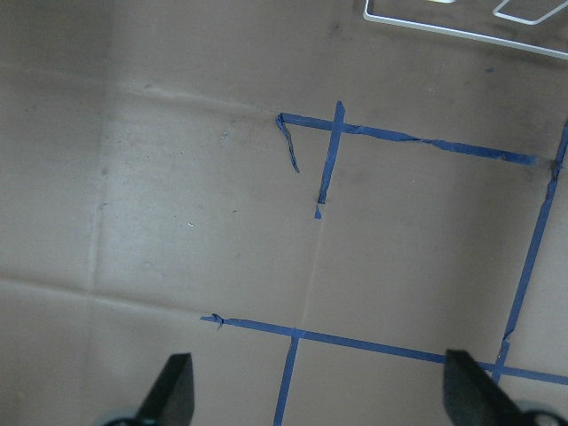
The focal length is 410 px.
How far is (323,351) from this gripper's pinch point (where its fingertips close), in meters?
0.339

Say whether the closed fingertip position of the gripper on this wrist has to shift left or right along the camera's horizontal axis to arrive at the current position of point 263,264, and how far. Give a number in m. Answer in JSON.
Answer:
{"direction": "left", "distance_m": 0.037}

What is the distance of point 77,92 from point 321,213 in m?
0.293

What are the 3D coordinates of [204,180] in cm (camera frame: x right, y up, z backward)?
(-8.9, 3.6, -45.3)

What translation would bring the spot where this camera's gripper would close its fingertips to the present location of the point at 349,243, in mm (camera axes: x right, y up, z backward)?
(59, 24, -298)

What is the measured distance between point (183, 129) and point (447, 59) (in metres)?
0.285

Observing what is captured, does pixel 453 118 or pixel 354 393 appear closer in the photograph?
pixel 453 118

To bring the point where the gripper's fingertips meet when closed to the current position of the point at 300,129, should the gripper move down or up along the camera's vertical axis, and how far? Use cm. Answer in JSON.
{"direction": "up", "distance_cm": 14.7}

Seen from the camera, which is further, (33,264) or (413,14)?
(33,264)

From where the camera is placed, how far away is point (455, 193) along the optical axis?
0.444 m

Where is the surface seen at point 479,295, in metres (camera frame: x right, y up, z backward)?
(0.217, -0.092, -0.463)

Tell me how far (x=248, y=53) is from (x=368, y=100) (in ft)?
0.441

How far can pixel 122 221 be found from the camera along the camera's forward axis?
465 mm

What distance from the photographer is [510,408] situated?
11.0cm

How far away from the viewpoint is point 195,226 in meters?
0.462

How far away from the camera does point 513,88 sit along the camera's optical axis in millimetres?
423

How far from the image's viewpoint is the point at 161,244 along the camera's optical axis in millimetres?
467

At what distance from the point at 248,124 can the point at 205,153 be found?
0.187 ft

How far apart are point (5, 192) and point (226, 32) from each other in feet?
1.002

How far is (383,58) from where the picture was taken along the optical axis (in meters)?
0.423

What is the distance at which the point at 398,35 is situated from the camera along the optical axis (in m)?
0.419

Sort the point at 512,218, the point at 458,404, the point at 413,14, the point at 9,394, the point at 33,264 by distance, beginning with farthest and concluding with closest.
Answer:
1. the point at 9,394
2. the point at 33,264
3. the point at 512,218
4. the point at 413,14
5. the point at 458,404

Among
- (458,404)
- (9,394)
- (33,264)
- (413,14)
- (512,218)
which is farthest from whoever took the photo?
(9,394)

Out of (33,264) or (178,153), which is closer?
(178,153)

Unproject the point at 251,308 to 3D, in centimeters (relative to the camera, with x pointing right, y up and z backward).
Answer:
(-4.0, -11.0, -47.6)

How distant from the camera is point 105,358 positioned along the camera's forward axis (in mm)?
495

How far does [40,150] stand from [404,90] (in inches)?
15.69
